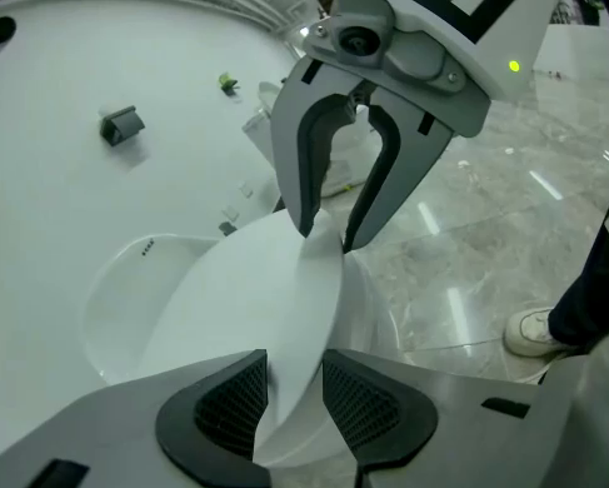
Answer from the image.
Looking at the seat at 123,290 and pixel 218,152, what sits nearer the lens is the seat at 123,290.
By my estimate, pixel 131,279 is 13.4in from the camera.
From the viewpoint of this photo, pixel 220,199 is 41.2in away.
The depth at pixel 377,257 is 28.8in.
In this image, the depth of pixel 203,174 is roughly 38.5in.
The range from the camera to pixel 434,319 is 18.8in.
In this image, the depth of pixel 457,155 is roughly 34.3in.
